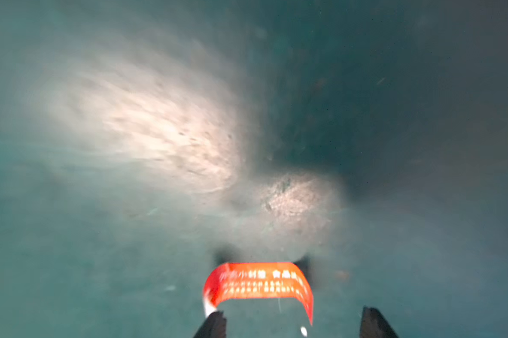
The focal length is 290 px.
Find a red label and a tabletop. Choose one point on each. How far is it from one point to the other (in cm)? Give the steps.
Red label: pixel (259, 284), depth: about 14.1 cm
Tabletop: pixel (53, 237), depth: about 13.1 cm
Difference across the image: about 9.6 cm
Depth difference = 14.1 - 13.1 = 1.0 cm
Distance = sqrt(difference across the image^2 + depth difference^2) = sqrt(9.6^2 + 1.0^2) = 9.7 cm
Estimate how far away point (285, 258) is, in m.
0.137
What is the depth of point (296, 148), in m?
0.116
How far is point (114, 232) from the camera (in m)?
0.130
